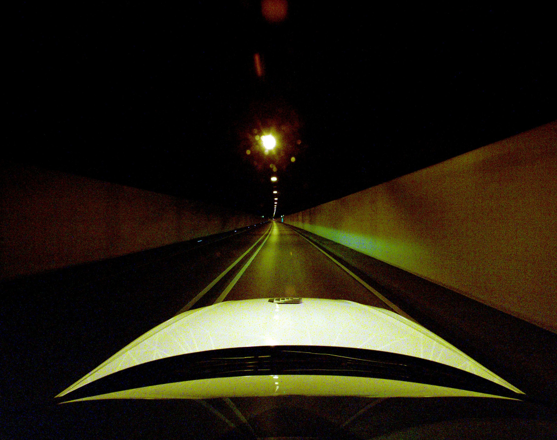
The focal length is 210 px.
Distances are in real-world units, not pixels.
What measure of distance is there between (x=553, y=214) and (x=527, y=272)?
809 millimetres

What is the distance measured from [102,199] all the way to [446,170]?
32.7 feet

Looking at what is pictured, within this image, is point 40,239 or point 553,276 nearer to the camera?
point 553,276

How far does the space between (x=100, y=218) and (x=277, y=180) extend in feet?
42.8

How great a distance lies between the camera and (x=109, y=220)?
24.4 feet

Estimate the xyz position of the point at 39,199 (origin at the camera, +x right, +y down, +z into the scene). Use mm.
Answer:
(-6163, -473, 5297)

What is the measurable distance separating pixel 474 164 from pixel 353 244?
6.30m

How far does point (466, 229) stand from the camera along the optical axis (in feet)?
12.4

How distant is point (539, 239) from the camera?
271 cm

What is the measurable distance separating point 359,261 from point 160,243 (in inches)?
377

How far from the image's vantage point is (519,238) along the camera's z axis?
116 inches

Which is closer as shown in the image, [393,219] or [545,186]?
[545,186]

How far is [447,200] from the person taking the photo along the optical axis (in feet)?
13.9

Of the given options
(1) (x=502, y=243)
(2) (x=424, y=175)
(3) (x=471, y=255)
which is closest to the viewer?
(1) (x=502, y=243)

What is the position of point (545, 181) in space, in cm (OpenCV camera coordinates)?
(337, -47, 267)

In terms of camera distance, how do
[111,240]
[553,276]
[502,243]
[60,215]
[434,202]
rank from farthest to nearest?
[111,240]
[60,215]
[434,202]
[502,243]
[553,276]

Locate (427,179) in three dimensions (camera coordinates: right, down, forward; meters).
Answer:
(3.37, -0.89, 4.83)

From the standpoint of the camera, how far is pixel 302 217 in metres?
30.4

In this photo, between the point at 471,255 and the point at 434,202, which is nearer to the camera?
the point at 471,255

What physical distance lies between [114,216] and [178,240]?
16.6 ft

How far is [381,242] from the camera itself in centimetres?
700

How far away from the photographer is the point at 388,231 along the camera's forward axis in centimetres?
653

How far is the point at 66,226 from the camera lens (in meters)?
5.98
